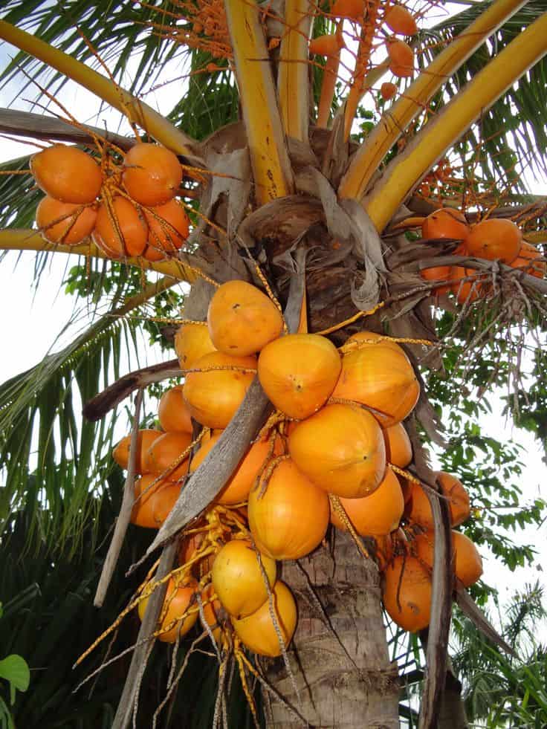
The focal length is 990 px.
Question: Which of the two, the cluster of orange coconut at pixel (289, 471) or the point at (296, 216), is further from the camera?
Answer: The point at (296, 216).

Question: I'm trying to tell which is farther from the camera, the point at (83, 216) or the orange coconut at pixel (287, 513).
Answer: The point at (83, 216).

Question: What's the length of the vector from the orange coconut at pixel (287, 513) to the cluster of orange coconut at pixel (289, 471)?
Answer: 0.3 feet.

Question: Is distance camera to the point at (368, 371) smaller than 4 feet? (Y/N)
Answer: N.

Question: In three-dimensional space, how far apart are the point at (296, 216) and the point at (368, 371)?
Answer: 2.1 feet.

